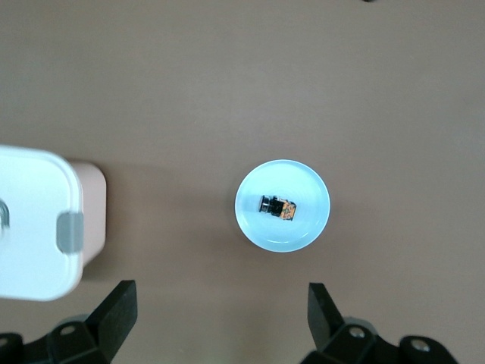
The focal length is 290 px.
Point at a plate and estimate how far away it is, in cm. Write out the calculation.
Position in the image: (289, 180)
Opposite edges: (235, 206), (330, 206)
Apparent size = 330 - 235 = 95 px
Actual size ≈ 18.5 cm
Distance from the camera = focal length × actual size / apparent size = 290 × 18.5 / 95 = 56.5 cm
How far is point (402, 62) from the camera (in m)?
0.543
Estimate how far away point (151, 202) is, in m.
0.598
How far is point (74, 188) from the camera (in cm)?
44.6
